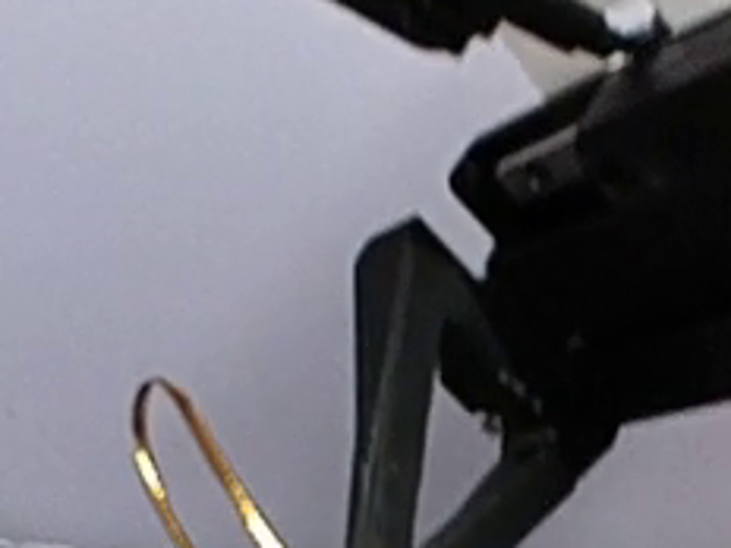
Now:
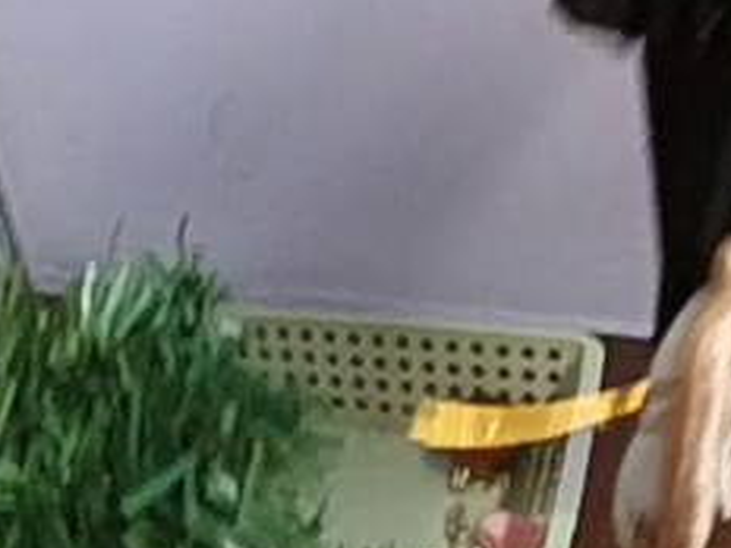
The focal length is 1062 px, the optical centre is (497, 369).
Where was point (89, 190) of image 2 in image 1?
[30, 462]
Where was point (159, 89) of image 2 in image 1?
[82, 360]
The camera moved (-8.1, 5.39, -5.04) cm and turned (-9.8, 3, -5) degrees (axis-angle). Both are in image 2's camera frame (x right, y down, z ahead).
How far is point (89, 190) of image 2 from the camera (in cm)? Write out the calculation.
Match in image 1: (30, 462)
Lens distortion: too large to triangulate
Depth by eye ≈ 83.3 cm
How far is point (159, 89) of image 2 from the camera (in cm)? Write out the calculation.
Match in image 1: (82, 360)
Lens distortion: too large to triangulate
Depth by eye ≈ 77.0 cm
